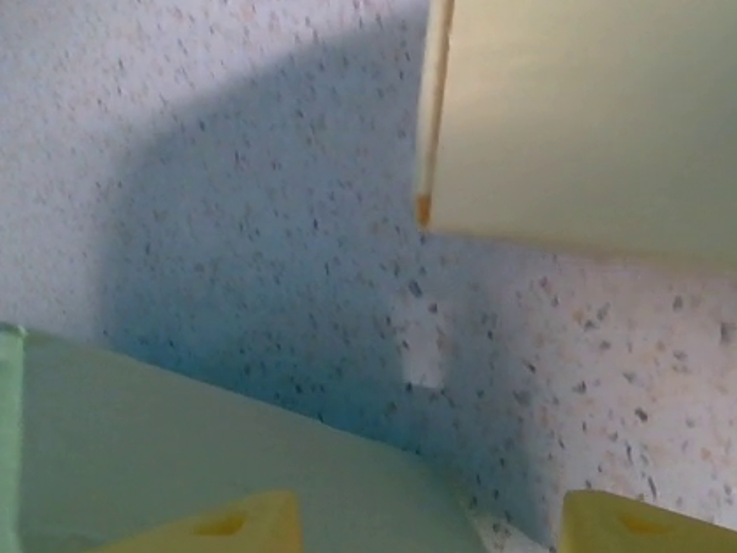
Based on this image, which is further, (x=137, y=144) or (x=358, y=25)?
(x=137, y=144)

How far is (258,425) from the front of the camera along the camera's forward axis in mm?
155

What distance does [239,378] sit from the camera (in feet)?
0.775

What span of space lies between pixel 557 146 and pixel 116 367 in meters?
0.102

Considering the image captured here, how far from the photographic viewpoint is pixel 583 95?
3.51 inches

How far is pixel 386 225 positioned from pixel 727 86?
11.2 cm

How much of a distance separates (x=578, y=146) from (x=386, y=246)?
94mm

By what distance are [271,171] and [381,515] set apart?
4.70 inches

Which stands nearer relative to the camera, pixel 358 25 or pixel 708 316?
pixel 708 316

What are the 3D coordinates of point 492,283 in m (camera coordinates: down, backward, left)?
(0.002, -0.155, -0.028)

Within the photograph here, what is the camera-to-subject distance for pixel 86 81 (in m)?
0.336

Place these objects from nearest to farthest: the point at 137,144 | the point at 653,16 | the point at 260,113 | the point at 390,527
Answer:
the point at 653,16
the point at 390,527
the point at 260,113
the point at 137,144

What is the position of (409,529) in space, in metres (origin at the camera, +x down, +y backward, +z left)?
(0.052, -0.140, -0.009)

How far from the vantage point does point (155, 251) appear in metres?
0.283

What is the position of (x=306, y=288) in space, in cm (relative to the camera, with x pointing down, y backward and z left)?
(0.4, -20.8, 1.8)

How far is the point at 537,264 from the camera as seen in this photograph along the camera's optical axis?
0.477 feet

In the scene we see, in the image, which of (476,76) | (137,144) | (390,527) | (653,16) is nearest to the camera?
(653,16)

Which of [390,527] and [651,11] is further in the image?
[390,527]

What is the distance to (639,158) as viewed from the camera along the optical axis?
0.273 feet

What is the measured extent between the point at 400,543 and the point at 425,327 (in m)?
0.054

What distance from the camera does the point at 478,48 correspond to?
10.3 centimetres

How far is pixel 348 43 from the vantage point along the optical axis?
19.1cm

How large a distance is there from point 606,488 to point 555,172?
0.074m
